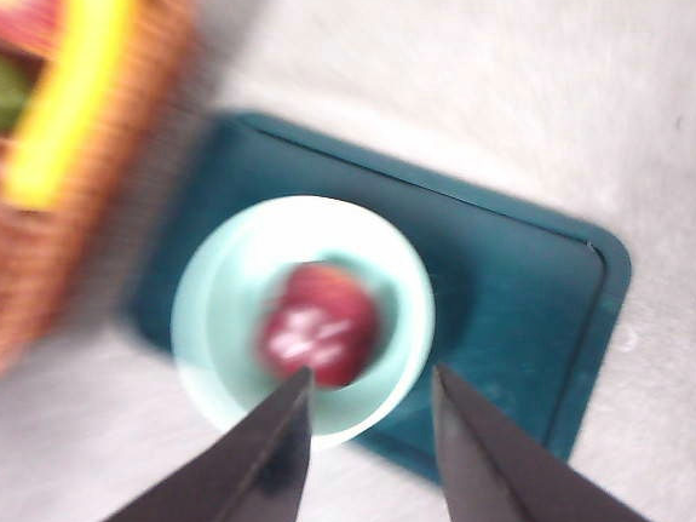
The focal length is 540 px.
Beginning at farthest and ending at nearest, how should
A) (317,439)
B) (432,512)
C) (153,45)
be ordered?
(153,45)
(432,512)
(317,439)

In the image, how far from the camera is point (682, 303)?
280 mm

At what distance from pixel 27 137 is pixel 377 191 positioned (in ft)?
0.664

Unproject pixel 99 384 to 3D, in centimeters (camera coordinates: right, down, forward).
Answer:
(-14.9, 7.4, 33.7)

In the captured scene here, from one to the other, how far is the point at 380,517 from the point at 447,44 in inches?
11.00

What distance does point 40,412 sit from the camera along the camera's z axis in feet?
1.119

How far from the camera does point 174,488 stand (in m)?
0.077

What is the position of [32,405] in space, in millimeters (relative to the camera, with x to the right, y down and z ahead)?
(-192, 88, 343)

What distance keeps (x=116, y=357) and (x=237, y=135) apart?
15.6 centimetres

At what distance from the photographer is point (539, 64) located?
32.5 cm

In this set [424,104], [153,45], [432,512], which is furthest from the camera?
[424,104]

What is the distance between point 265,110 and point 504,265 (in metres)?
0.180

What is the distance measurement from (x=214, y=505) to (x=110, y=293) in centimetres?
30.6

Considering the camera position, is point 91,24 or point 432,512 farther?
point 91,24

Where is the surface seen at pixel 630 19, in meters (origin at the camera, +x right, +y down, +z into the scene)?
(0.168, -0.144, 0.319)

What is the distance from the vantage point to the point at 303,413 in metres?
0.107

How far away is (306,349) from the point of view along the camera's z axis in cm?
25.9

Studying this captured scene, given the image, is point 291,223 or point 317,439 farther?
point 291,223

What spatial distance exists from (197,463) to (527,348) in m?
0.237

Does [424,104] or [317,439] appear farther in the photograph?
[424,104]

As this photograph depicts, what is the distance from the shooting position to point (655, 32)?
0.315 meters

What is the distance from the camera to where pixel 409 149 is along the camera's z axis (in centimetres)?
33.0

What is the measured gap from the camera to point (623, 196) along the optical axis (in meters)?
0.298
